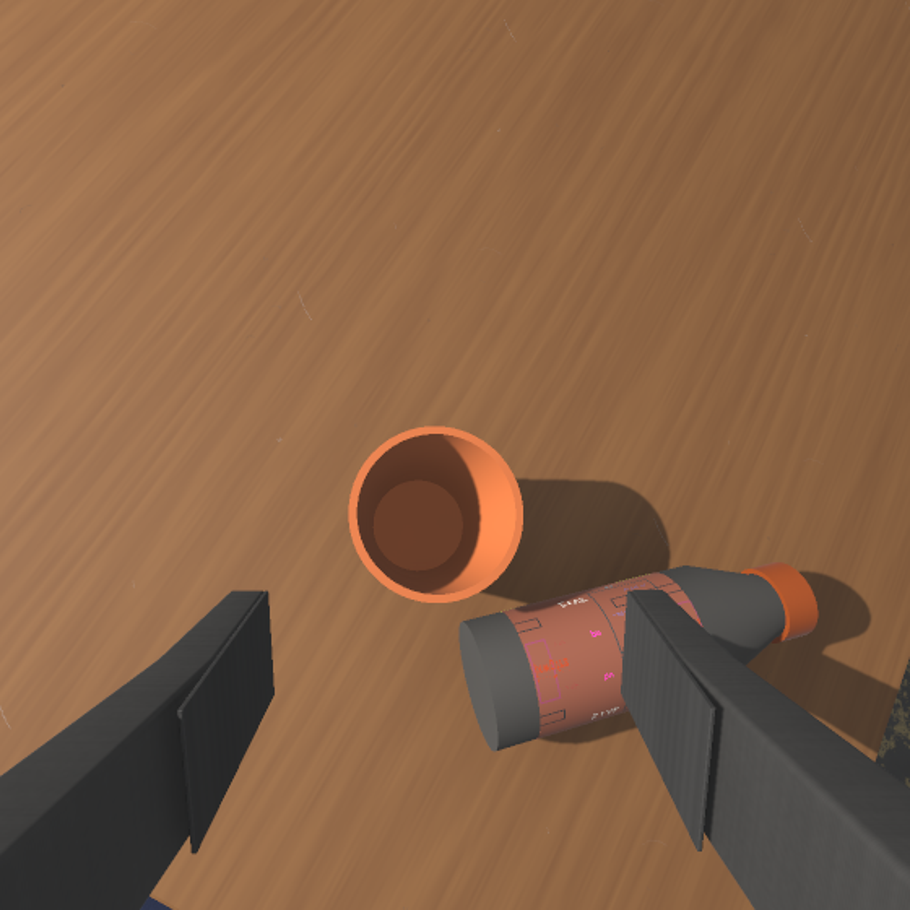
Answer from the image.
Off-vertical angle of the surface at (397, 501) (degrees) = 90°
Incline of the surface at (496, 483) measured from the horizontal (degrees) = 82°
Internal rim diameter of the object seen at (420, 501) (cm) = 5.2 centimeters
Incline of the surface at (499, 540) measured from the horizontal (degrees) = 82°
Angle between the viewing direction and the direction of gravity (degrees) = 15°
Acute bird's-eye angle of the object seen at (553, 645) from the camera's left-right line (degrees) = 13°
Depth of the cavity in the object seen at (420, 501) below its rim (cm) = 5.1 centimeters
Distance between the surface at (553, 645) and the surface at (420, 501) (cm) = 7.7 centimeters
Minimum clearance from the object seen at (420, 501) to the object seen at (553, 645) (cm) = 1.5 centimeters
